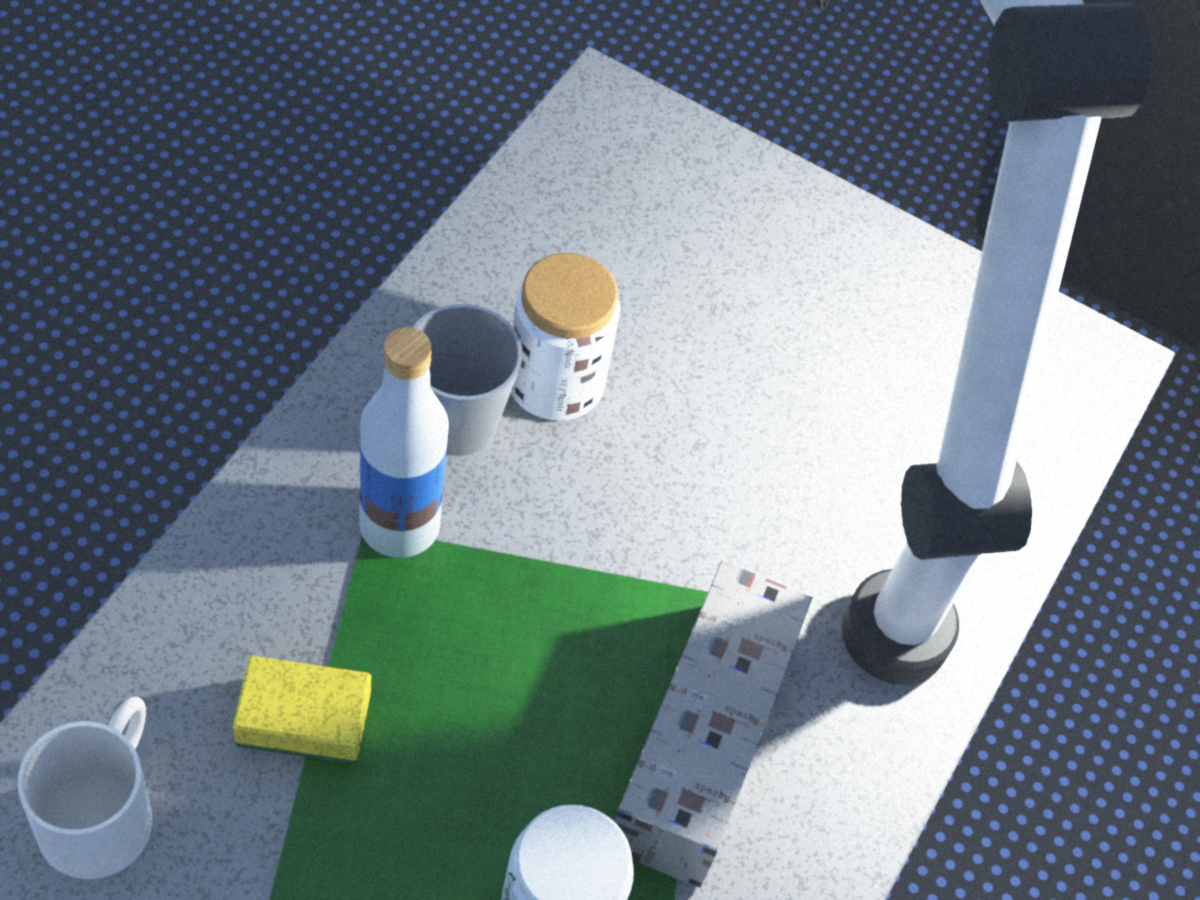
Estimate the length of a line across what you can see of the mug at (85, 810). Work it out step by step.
Real size ≈ 10.5 cm
Endpoints: (80, 722), (89, 878)
Size in the image = √((89 − 80)² + (878 − 722)²) = 156 px
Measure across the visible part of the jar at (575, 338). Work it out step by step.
Real size ≈ 7.5 cm
Endpoints: (513, 326), (611, 346)
Size in the image = √((611 − 513)² + (346 − 326)²) = 100 px
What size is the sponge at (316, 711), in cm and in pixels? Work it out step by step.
Real size ≈ 8.7 cm
Endpoints: (239, 700), (365, 719)
Size in the image = √((365 − 239)² + (719 − 700)²) = 127 px
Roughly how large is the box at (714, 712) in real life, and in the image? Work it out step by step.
Real size ≈ 21.7 cm
Endpoints: (653, 867), (768, 579)
Size in the image = √((768 − 653)² + (867 − 579)²) = 310 px
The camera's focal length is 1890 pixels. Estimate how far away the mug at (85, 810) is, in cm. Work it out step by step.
Distance = focal length × real size / size in the image = 1890 × 10.5 / 156 = 127.2 cm
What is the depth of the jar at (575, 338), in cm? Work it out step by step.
Distance = focal length × real size / size in the image = 1890 × 7.5 / 100 = 141.8 cm
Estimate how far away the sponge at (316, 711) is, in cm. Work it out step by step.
Distance = focal length × real size / size in the image = 1890 × 8.7 / 127 = 129.5 cm
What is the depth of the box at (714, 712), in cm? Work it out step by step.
Distance = focal length × real size / size in the image = 1890 × 21.7 / 310 = 132.3 cm
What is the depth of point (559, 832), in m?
1.203
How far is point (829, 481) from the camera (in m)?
1.483
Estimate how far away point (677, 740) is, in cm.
127.0
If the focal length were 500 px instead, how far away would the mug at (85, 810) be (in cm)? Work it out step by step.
Distance = focal length × real size / size in the image = 500 × 10.5 / 156 = 33.7 cm
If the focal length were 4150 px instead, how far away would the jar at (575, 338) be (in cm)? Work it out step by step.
Distance = focal length × real size / size in the image = 4150 × 7.5 / 100 = 311.2 cm
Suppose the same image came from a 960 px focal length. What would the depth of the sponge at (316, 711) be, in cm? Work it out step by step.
Distance = focal length × real size / size in the image = 960 × 8.7 / 127 = 65.8 cm
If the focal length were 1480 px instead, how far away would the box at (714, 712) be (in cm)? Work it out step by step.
Distance = focal length × real size / size in the image = 1480 × 21.7 / 310 = 103.6 cm
